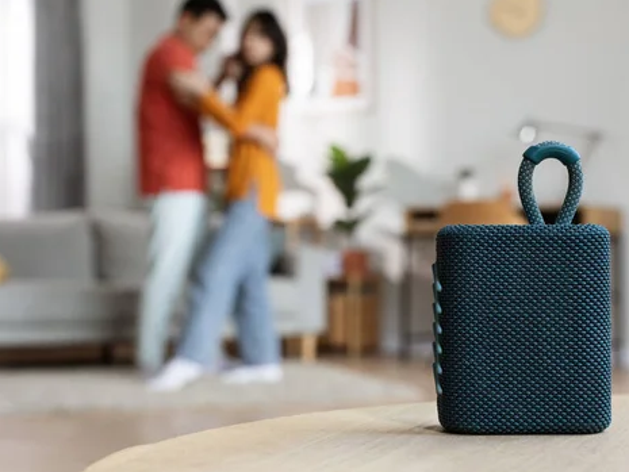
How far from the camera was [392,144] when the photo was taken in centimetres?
689

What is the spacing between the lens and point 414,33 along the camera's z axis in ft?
22.4

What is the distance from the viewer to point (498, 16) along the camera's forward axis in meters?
6.53

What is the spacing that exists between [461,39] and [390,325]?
62.3 inches

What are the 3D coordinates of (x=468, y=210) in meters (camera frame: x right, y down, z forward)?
(0.56, -0.09, 4.58)

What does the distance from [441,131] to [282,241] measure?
1.07 meters

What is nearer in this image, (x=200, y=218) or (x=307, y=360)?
(x=200, y=218)

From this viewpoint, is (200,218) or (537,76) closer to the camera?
(200,218)

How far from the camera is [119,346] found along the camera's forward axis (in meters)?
7.01

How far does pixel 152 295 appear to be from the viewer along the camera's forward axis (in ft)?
15.6

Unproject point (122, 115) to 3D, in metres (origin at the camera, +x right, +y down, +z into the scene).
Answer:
(-1.16, -0.72, 7.60)

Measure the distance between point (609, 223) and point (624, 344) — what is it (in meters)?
0.63

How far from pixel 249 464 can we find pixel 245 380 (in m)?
4.14

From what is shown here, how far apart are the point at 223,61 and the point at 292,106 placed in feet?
7.59

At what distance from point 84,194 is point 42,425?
3823mm

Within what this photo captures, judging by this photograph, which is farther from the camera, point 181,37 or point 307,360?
point 307,360

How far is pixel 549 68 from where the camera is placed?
641cm

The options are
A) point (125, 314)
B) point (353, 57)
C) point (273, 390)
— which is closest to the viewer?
point (273, 390)

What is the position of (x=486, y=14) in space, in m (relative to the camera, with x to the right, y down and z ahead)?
(0.89, -1.15, 6.59)

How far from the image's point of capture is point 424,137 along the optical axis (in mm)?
6772

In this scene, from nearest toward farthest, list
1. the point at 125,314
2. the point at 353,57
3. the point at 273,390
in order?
1. the point at 273,390
2. the point at 125,314
3. the point at 353,57

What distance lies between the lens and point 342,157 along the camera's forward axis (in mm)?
6681

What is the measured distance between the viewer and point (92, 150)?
7492mm
